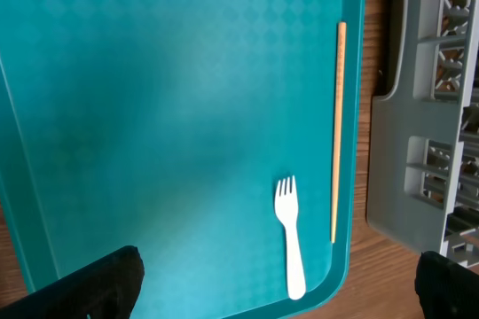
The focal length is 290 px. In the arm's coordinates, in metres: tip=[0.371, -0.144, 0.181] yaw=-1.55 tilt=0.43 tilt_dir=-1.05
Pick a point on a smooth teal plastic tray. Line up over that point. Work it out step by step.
Smooth teal plastic tray: at (166, 94)
Going straight down, the gripper lands at: (203, 149)
Error right in the image ~ -0.028 m
Error up in the image ~ 0.049 m
Image right, in the arm's axes = (cos(yaw), sin(yaw)) = (cos(-1.55), sin(-1.55)) = (0.021, -1.000)
Image up, in the arm's axes = (-sin(yaw), cos(yaw)) = (1.000, 0.021)
Move = error right * image right + error up * image up = -0.028 * (0.021, -1.000) + 0.049 * (1.000, 0.021) = (0.048, 0.029) m
Goal = tip + move = (0.371, -0.144) + (0.048, 0.029) = (0.419, -0.115) m
Length of the move = sqrt(0.048**2 + 0.029**2) = 0.056 m
Lined up to begin with (within 0.02 m)? 0.056 >= 0.02, so no
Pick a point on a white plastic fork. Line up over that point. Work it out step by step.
White plastic fork: at (286, 190)
Going straight down, the gripper lands at: (203, 149)
Error right in the image ~ 0.080 m
Error up in the image ~ -0.050 m
Image right, in the arm's axes = (cos(yaw), sin(yaw)) = (cos(-1.55), sin(-1.55)) = (0.021, -1.000)
Image up, in the arm's axes = (-sin(yaw), cos(yaw)) = (1.000, 0.021)
Move = error right * image right + error up * image up = 0.080 * (0.021, -1.000) + (-0.050) * (1.000, 0.021) = (-0.048, -0.081) m
Goal = tip + move = (0.371, -0.144) + (-0.048, -0.081) = (0.323, -0.225) m
Length of the move = sqrt((-0.048)**2 + (-0.081)**2) = 0.094 m
Lined up to begin with (within 0.02 m)? 0.094 >= 0.02, so no
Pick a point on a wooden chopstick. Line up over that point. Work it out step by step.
Wooden chopstick: at (341, 45)
Going straight down, the gripper lands at: (203, 149)
Error right in the image ~ 0.136 m
Error up in the image ~ 0.095 m
Image right, in the arm's axes = (cos(yaw), sin(yaw)) = (cos(-1.55), sin(-1.55)) = (0.021, -1.000)
Image up, in the arm's axes = (-sin(yaw), cos(yaw)) = (1.000, 0.021)
Move = error right * image right + error up * image up = 0.136 * (0.021, -1.000) + 0.095 * (1.000, 0.021) = (0.098, -0.134) m
Goal = tip + move = (0.371, -0.144) + (0.098, -0.134) = (0.469, -0.278) m
Length of the move = sqrt(0.098**2 + (-0.134)**2) = 0.166 m
Lined up to begin with (within 0.02 m)? 0.166 >= 0.02, so no
